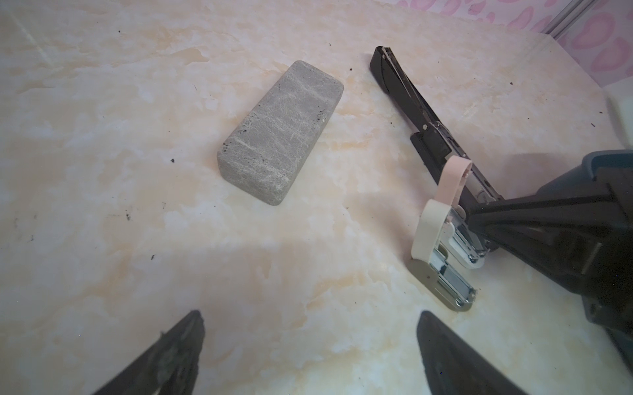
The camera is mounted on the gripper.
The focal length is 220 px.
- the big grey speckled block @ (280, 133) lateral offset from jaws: left by 2 centimeters
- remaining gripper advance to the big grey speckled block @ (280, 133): 15 centimeters
